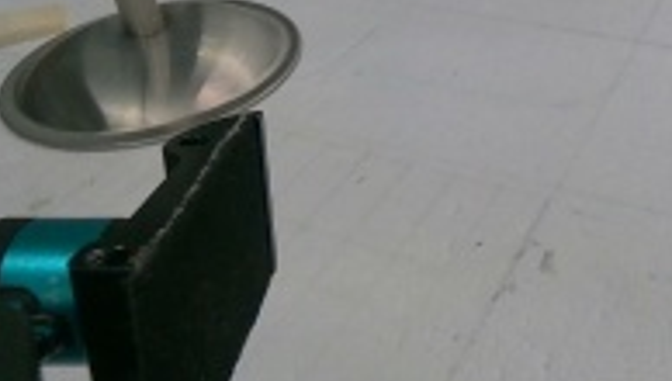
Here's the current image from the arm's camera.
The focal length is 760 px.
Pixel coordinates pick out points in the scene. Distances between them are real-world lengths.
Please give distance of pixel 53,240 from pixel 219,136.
Going straight from pixel 53,240 to pixel 219,136 covers 0.9 inches.
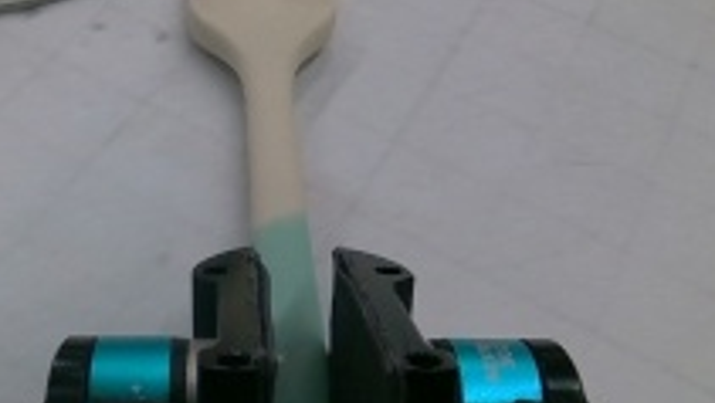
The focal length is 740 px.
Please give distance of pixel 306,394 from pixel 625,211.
Going straight from pixel 306,394 to pixel 625,211 covers 3.5 inches.
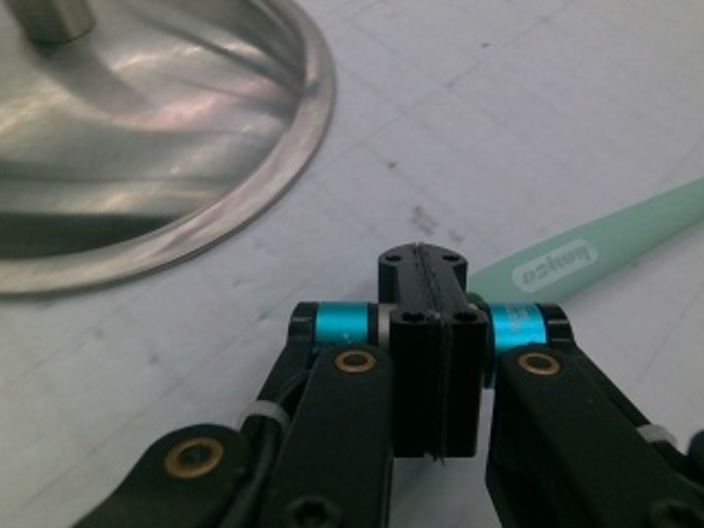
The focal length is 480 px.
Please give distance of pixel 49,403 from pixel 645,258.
Going straight from pixel 49,403 to pixel 645,258 covers 5.8 inches.
